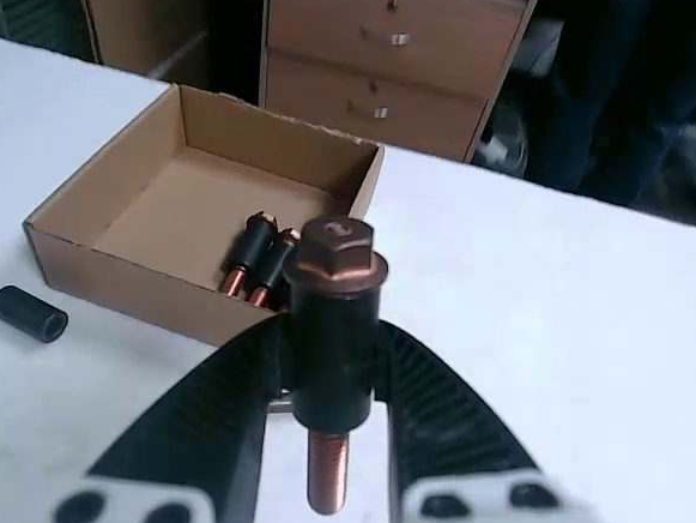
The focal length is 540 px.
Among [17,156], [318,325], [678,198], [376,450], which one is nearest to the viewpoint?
[318,325]

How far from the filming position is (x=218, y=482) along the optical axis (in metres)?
0.08

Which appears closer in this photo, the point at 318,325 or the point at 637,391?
the point at 318,325

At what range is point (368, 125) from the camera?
4.465 ft

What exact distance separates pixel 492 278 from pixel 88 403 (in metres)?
0.24

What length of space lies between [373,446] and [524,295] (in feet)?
0.48

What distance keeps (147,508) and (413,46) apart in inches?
49.15

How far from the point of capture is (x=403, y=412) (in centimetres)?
9.9

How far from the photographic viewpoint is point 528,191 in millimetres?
421

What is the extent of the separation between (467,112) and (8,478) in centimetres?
125.3

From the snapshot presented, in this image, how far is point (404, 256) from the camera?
0.35 meters

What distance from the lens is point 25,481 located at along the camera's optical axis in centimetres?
23.0

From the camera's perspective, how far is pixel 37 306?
0.885 ft

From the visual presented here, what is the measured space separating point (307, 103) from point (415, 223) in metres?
1.05

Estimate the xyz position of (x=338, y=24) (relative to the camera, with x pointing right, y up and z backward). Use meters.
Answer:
(-0.021, 0.527, -1.197)

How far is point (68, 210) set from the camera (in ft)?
0.98

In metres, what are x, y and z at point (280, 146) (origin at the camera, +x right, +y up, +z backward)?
(-0.048, 0.082, -0.385)

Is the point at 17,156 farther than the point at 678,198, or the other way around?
the point at 678,198

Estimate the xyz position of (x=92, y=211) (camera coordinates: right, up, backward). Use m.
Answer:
(-0.150, 0.029, -0.320)

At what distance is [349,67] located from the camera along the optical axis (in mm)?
1262

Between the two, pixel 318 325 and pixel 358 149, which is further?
pixel 358 149

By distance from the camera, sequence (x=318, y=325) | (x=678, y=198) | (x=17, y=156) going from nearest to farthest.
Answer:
(x=318, y=325) < (x=17, y=156) < (x=678, y=198)

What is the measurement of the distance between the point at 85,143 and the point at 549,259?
33.5 centimetres
